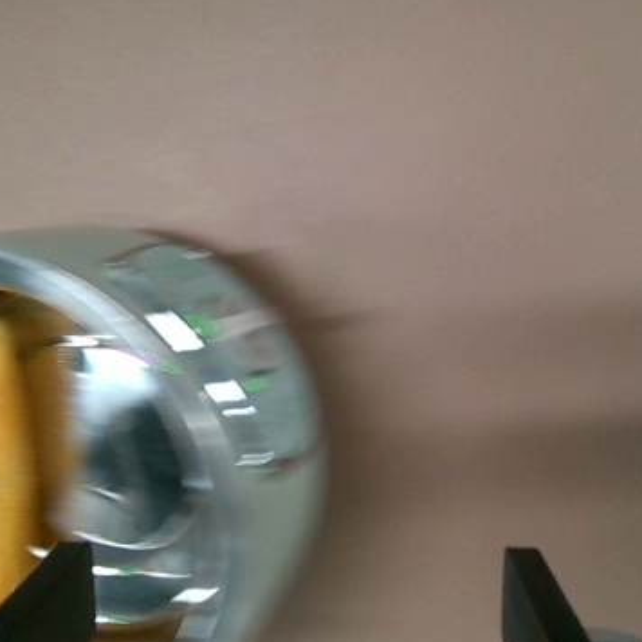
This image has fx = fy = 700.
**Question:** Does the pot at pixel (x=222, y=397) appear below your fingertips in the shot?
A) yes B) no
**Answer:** B

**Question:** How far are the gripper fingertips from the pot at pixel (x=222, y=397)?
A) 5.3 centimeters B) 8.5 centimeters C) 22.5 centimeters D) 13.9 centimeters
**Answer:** D

